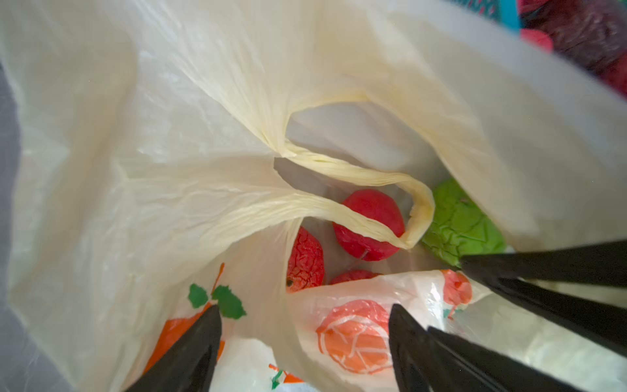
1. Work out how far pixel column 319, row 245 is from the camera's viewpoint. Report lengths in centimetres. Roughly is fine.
Approximately 19 cm.
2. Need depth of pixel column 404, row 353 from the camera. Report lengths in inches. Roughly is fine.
Somewhere near 3 in.
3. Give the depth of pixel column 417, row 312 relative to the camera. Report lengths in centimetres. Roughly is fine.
That's 15 cm.
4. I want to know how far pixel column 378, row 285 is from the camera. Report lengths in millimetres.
The camera is 154 mm from pixel column 378, row 285.
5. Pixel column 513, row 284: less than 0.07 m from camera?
nope
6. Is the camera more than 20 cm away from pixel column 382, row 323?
nope
